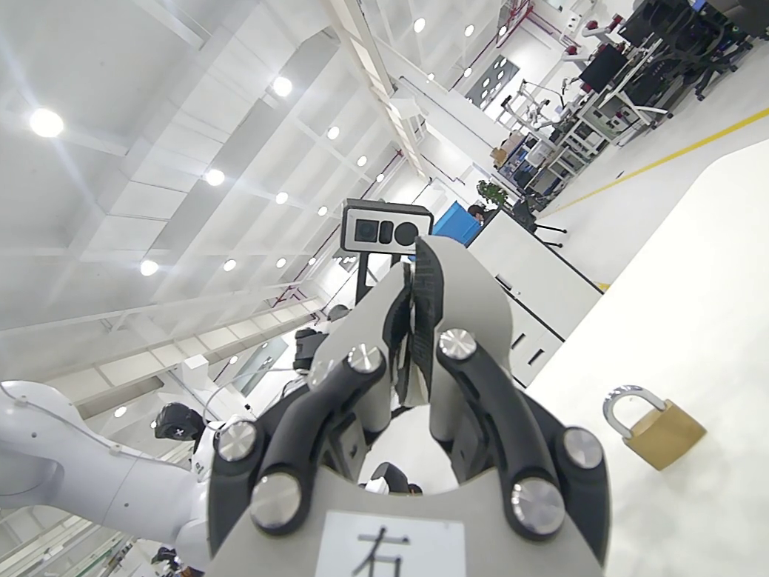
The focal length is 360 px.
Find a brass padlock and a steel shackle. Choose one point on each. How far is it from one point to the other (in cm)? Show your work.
Brass padlock: at (665, 434), depth: about 23.2 cm
Steel shackle: at (622, 391), depth: about 24.3 cm
Difference in the image plane: about 3.7 cm
Depth difference = 24.3 - 23.2 = 1.1 cm
Straight-line distance = sqrt(difference in the image plane^2 + depth difference^2) = sqrt(3.7^2 + 1.1^2) = 3.9 cm
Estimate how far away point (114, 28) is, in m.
2.757
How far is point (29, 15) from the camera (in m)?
2.264
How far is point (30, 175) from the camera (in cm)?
291.7
